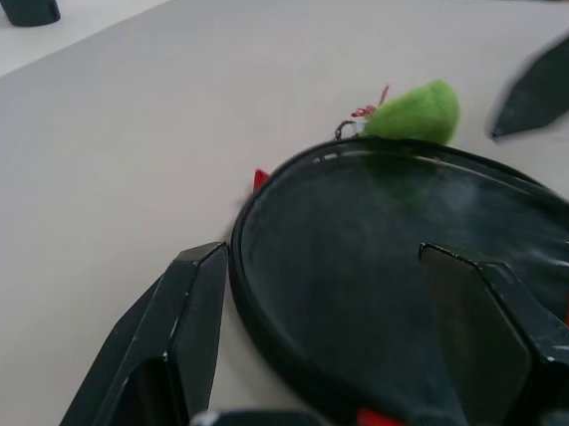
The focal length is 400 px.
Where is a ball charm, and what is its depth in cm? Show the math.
Pixel: (412, 111)
Endpoints: (379, 106), (460, 114)
Size in pixels = √((460 - 379)² + (114 - 106)²) = 81 px
Real size ≈ 5.2 cm
Distance = focal length × real size / size in pixels = 400 × 5.2 / 81 = 25.7 cm
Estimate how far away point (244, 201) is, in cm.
23.1
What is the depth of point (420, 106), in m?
0.245
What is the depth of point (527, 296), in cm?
7.0
